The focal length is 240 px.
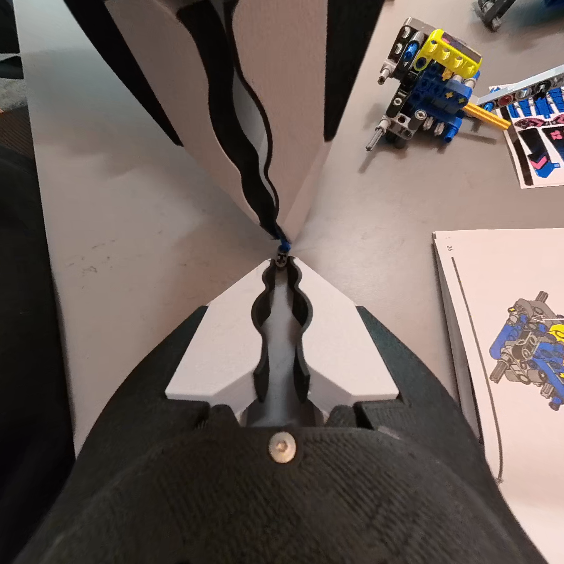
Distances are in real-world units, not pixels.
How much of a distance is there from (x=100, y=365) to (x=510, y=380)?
228 mm

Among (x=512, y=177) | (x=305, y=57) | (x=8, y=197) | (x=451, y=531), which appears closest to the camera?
(x=451, y=531)

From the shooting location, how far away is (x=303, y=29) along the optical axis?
58mm

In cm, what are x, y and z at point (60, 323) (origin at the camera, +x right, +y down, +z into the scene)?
(-15.6, 2.9, 16.7)

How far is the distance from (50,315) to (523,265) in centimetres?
29.3

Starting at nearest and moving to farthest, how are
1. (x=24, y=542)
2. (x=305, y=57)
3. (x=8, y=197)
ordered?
(x=305, y=57) < (x=24, y=542) < (x=8, y=197)

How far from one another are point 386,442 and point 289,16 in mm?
100

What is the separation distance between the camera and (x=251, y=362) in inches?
2.82

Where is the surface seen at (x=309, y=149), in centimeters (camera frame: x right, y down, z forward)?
(1.0, -4.5, 8.1)

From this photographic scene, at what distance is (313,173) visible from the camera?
9.0 cm

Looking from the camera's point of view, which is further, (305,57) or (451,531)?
(305,57)

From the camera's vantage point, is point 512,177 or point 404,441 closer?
point 404,441

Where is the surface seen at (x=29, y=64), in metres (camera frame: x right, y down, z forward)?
(-0.273, -0.235, 0.256)

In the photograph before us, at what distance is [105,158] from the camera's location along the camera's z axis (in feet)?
0.669

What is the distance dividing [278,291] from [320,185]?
0.267 ft

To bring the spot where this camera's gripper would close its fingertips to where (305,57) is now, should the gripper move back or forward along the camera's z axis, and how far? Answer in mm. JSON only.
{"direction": "back", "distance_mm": 90}

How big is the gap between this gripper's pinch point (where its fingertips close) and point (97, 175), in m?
0.179

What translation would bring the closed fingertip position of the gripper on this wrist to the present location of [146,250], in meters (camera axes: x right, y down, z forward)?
(-0.100, -0.009, 0.021)

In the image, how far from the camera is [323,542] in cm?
3.8

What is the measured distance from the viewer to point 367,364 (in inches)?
2.81

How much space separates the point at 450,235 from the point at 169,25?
0.521 ft

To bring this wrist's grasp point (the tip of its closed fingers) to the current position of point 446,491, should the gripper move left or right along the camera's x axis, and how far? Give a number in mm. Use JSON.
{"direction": "right", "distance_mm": 30}

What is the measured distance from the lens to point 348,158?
170mm

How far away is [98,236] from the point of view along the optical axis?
0.183 metres

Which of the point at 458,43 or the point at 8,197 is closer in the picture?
the point at 458,43

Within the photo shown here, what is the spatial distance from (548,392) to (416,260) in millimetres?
83

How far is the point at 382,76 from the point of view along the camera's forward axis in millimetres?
149
